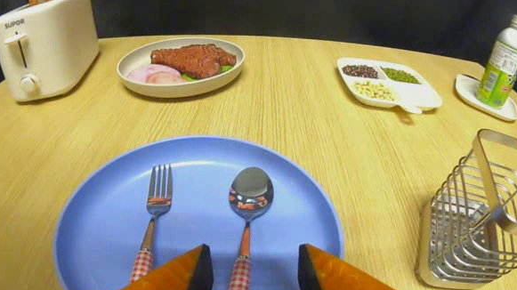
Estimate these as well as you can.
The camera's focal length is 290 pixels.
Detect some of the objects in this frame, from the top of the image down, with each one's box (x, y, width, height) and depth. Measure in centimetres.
1. white divided plate: [117, 36, 128, 62], 45.2 cm
2. brown fried meat: [150, 44, 86, 35], 41.9 cm
3. white divided plate: [337, 58, 105, 55], 36.8 cm
4. fork with checkered handle: [130, 165, 43, 117], 22.6 cm

